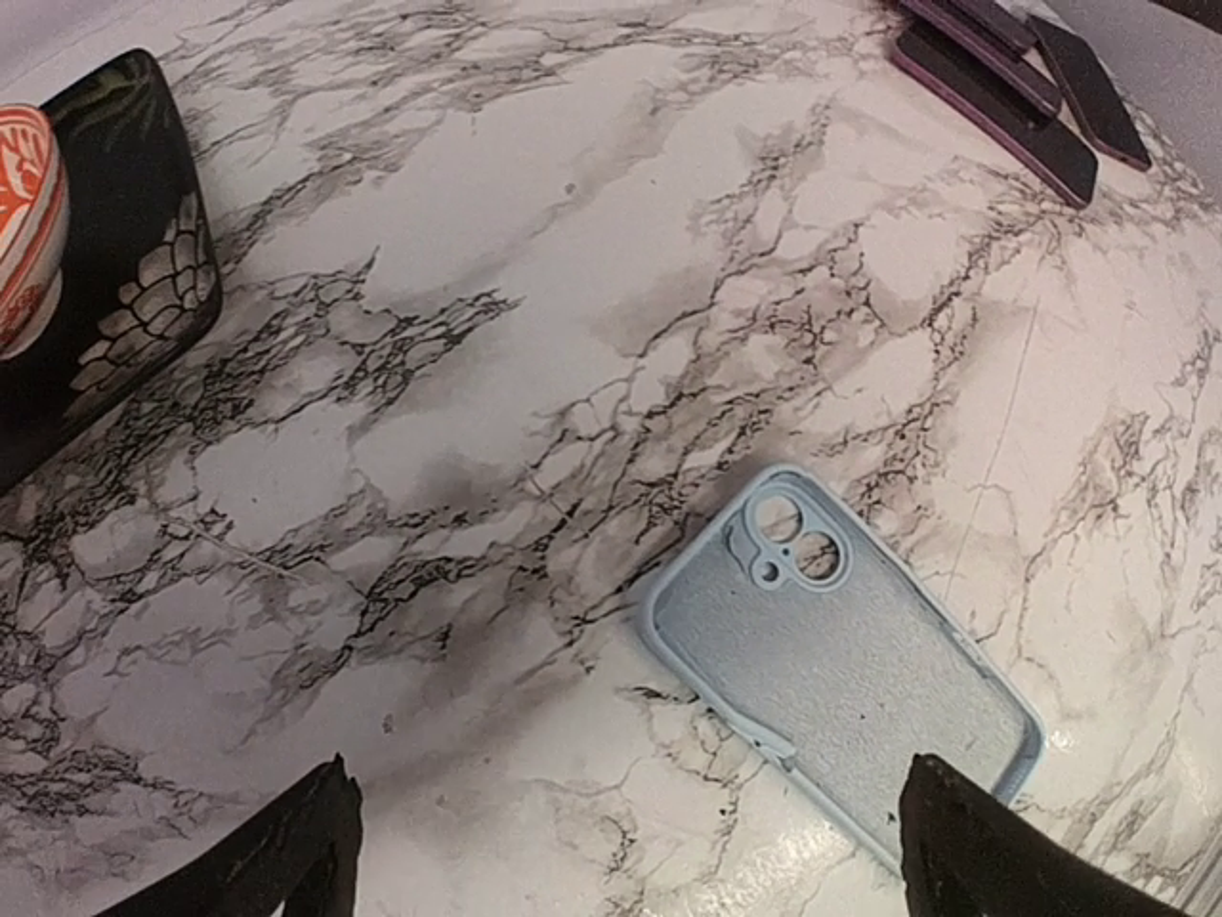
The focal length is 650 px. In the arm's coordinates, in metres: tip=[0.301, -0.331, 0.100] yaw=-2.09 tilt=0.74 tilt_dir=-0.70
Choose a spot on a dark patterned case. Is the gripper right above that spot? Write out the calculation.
Dark patterned case: pixel (134, 249)
Going straight down, the gripper lands at: (579, 739)
Error right in the picture ~ -0.178 m
Error up in the picture ~ 0.163 m
Picture right, in the arm's axes = (cos(yaw), sin(yaw)) = (cos(-2.09), sin(-2.09)) = (-0.496, -0.868)
Picture up, in the arm's axes = (-sin(yaw), cos(yaw)) = (0.868, -0.496)
Move = error right * picture right + error up * picture up = -0.178 * (-0.496, -0.868) + 0.163 * (0.868, -0.496) = (0.230, 0.074) m
New position = tip + move = (0.301, -0.331) + (0.230, 0.074) = (0.531, -0.257) m
Distance to move = sqrt(0.230**2 + 0.074**2) = 0.242 m
Lined up (within 0.02 m)? 0.242 >= 0.02, so no
